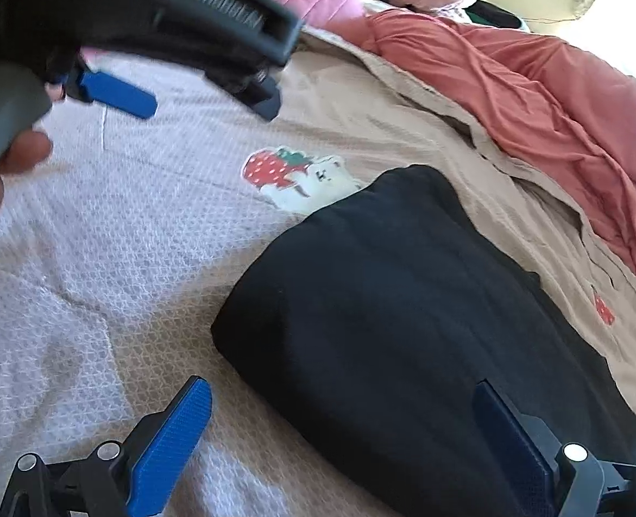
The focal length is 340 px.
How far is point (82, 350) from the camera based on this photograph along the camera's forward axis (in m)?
0.11

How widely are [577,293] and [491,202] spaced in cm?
14.8

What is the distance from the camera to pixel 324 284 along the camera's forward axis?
144mm

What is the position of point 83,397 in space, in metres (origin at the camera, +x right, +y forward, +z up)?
(-0.094, 0.099, -0.051)

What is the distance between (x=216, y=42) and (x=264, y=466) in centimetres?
14.4

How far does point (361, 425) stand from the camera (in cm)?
11.4

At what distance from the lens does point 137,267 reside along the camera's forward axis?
0.15 metres

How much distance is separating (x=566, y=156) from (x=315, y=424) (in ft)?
1.84

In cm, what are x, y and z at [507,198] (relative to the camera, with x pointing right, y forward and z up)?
(24.1, 37.5, 8.3)

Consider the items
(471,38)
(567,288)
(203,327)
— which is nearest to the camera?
(203,327)

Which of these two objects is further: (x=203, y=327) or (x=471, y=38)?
(x=471, y=38)

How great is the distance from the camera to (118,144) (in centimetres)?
20.5

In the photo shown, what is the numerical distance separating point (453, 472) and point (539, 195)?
464 millimetres

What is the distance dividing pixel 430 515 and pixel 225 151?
0.863 feet

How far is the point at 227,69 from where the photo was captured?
9.7 cm

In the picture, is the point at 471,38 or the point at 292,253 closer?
the point at 292,253

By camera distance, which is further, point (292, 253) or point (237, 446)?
point (292, 253)

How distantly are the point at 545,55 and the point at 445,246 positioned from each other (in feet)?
1.87

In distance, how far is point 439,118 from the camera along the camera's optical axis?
17.23 inches

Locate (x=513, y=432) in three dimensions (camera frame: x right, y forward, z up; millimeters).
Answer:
(52, 69, -46)

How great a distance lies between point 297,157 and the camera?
266 millimetres

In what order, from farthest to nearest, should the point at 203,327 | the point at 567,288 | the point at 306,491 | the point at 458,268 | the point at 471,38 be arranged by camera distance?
the point at 471,38 → the point at 567,288 → the point at 458,268 → the point at 203,327 → the point at 306,491

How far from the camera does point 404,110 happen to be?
0.43 m
